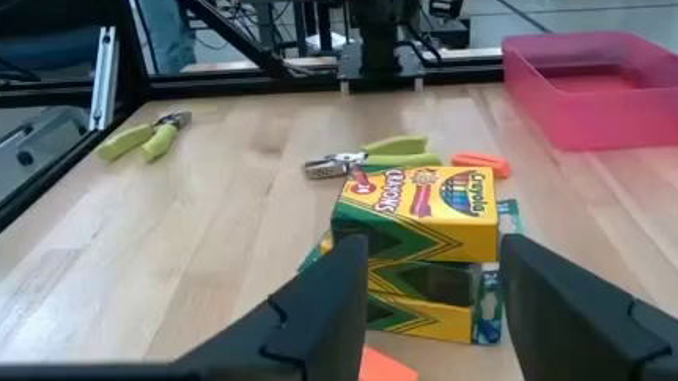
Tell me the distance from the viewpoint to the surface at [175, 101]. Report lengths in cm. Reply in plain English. Its depth is about 75.9 cm.
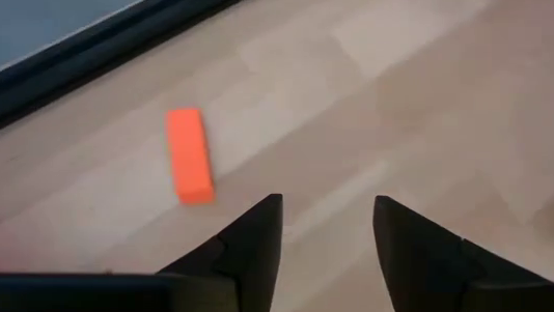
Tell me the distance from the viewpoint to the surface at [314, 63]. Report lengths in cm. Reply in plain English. Its depth is about 23.7 cm.
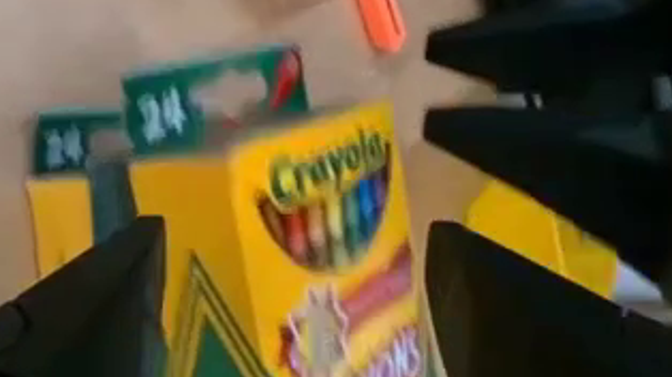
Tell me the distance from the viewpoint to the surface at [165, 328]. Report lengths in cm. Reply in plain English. Its depth is about 14.8 cm.
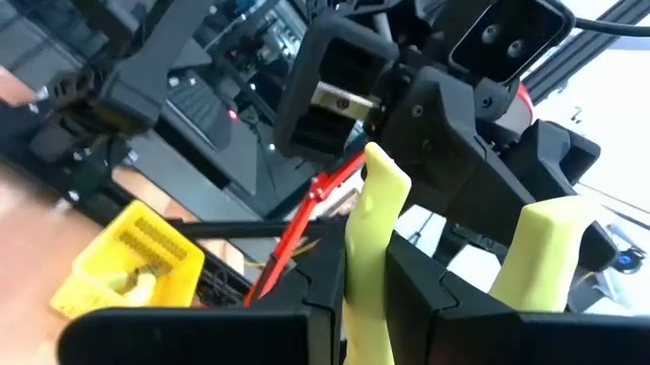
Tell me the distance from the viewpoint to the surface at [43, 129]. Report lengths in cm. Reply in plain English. Its depth is about 36.8 cm.
